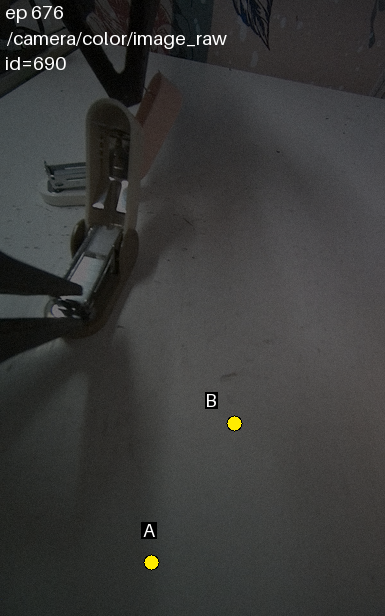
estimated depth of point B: 0.095 metres
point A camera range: 0.070 metres
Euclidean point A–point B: 0.050 metres
